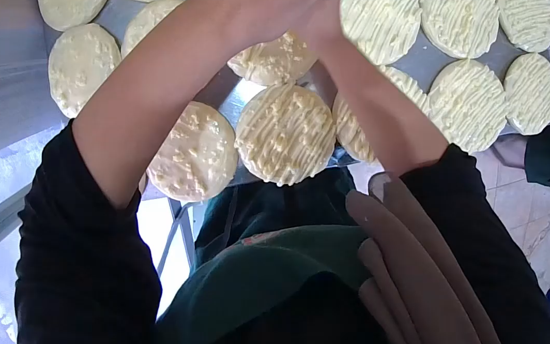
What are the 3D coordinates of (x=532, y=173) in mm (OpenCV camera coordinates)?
(830, 21, 780)

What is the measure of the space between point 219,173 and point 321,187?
23.8 centimetres

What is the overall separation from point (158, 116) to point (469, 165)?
0.309 meters

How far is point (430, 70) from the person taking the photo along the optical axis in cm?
42.7

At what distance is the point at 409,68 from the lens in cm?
42.5

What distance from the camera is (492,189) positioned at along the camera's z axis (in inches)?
48.23

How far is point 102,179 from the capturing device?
0.596 feet

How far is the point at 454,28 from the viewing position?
38.8 centimetres

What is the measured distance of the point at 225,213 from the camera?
2.022 feet

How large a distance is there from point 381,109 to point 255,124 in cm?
18.4

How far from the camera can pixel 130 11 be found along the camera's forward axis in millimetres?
386

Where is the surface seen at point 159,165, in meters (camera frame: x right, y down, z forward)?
(-0.174, -0.009, 0.455)

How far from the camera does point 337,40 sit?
1.017ft

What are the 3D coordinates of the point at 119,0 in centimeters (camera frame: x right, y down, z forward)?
(-23.9, -25.0, 38.4)

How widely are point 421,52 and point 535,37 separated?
23.4 centimetres

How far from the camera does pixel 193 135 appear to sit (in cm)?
44.7
